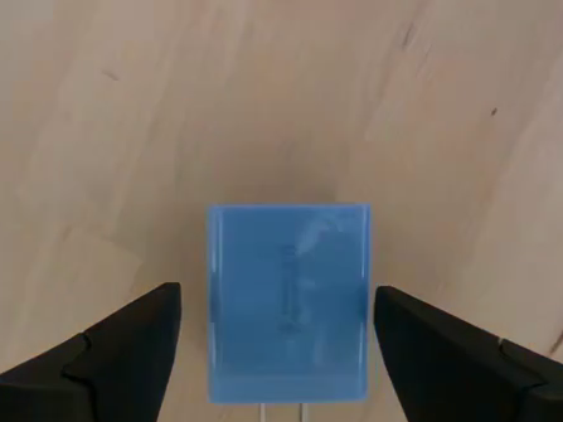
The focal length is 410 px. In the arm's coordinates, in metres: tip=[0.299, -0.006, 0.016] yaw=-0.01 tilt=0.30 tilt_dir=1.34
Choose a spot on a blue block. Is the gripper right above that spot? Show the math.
Blue block: pixel (291, 302)
Going straight down, the gripper lands at: (275, 301)
Error right in the image: about 0.004 m
Error up in the image: about 0.001 m
Image right, in the arm's axes = (cos(yaw), sin(yaw)) = (cos(-0.01), sin(-0.01)) = (1.000, -0.010)
Image up, in the arm's axes = (-sin(yaw), cos(yaw)) = (0.010, 1.000)
Move = error right * image right + error up * image up = 0.004 * (1.000, -0.010) + 0.001 * (0.010, 1.000) = (0.004, 0.001) m
Target = tip + move = (0.299, -0.006) + (0.004, 0.001) = (0.303, -0.005) m
Length of the move = sqrt(0.004^2 + 0.001^2) = 0.004 m
Lined up (within 0.02 m)? 0.004 < 0.02, so yes
